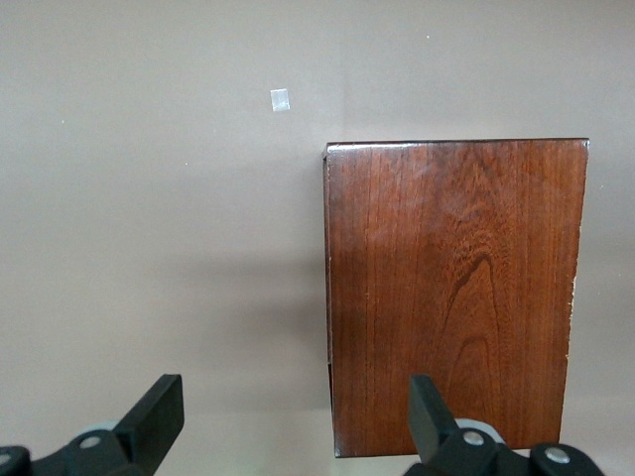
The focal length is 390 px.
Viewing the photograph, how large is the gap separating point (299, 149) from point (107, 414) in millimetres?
535

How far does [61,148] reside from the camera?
55.7 cm

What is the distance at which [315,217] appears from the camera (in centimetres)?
58.6

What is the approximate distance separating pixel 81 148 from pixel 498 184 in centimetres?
56.1

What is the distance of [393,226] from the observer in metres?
0.380

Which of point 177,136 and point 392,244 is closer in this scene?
point 392,244

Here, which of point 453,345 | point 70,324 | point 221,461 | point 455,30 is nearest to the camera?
point 453,345

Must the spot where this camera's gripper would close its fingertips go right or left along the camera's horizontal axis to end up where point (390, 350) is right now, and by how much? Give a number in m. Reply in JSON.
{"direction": "right", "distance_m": 0.084}

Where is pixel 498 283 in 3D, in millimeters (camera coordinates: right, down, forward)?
(183, 42, 395)

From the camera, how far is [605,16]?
1.792 ft

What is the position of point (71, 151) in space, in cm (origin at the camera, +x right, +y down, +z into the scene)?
(-36.4, -13.4, 55.8)

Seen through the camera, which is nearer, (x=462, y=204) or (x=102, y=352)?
(x=462, y=204)

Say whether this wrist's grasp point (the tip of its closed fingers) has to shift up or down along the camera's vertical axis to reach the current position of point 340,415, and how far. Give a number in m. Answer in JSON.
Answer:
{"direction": "down", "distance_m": 0.125}

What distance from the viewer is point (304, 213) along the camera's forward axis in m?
0.585

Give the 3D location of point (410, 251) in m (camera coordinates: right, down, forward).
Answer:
(0.090, 0.009, 0.385)

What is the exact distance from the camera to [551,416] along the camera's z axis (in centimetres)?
42.5

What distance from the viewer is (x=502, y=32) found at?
54.6 cm

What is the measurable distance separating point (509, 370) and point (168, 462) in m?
0.573

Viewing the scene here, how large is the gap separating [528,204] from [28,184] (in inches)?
26.29

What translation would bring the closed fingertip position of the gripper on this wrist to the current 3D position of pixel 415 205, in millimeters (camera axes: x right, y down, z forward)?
(103, -98, 213)

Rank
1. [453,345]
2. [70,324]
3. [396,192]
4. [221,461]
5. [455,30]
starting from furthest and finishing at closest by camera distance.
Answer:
[221,461] → [70,324] → [455,30] → [453,345] → [396,192]

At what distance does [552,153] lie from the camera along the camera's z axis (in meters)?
0.372

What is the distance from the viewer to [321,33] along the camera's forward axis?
1.770ft

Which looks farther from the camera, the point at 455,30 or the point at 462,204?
the point at 455,30

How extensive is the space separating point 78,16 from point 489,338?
2.198ft

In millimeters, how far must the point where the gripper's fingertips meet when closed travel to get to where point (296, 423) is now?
540

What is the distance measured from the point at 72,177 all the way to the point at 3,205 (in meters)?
0.114
